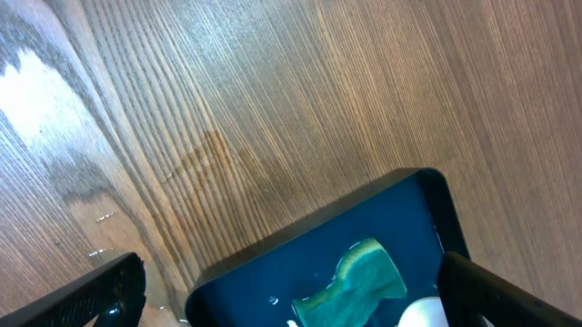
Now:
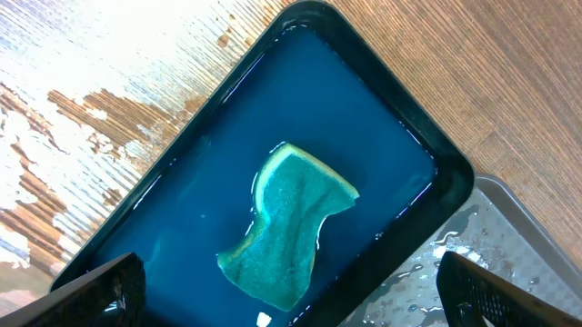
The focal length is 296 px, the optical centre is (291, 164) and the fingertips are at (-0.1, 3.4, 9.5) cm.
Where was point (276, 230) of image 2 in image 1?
[352, 297]
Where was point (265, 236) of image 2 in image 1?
[338, 298]
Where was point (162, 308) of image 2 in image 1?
[222, 321]
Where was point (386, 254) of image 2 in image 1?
out of view
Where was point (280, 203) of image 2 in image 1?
[364, 279]
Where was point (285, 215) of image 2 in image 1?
[364, 289]
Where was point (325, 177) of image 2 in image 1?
[395, 272]
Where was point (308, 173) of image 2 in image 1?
[387, 265]
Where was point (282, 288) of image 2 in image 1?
out of view
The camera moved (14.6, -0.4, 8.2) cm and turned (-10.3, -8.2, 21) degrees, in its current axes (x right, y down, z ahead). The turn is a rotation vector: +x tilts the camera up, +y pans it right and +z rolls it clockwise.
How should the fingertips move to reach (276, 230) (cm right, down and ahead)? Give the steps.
In image 1: (352, 297)
Lens distortion: small
With the camera's turn undone = (352, 297) rotated by (10.3, 8.2, -21) degrees = (427, 206)
Parallax in x = 427 − 276 = 151 px
Pixels from centre = 427 − 291 = 136 px
Depth = (focal length × move right − pixels from centre × move ahead) / parallax = (296 × 14.6 − 136 × 8.2) / 151 = (4321.6 − 1115.2) / 151 = 3206.4 / 151 = 21.2 cm
Right of the camera = (x − centre x) × depth / focal length = (276 − 291) × 21.2 / 296 = -1.1 cm
Down from the camera = (y − centre y) × depth / focal length = (230 − 164) × 21.2 / 296 = 4.7 cm
From the fingertips = (right, down, depth) − fingertips = (-1.1, 4.7, 21.2) − (-0.1, 3.4, 9.5) = (-1.0, 1.3, 11.7) cm
Is that point where the fingertips would close? no
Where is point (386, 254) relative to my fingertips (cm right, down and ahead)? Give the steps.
In image 1: out of view, so can't triangulate
Estimated depth ≈ 25.6 cm
Right of the camera = (x − centre x) × depth / focal length = (386 − 291) × 25.6 / 296 = 8.2 cm
Down from the camera = (y − centre y) × depth / focal length = (254 − 164) × 25.6 / 296 = 7.8 cm
From the fingertips = (right, down, depth) − fingertips = (8.2, 7.8, 25.6) − (-0.1, 3.4, 9.5) = (8.3, 4.4, 16.1) cm
Is that point where the fingertips would close? no
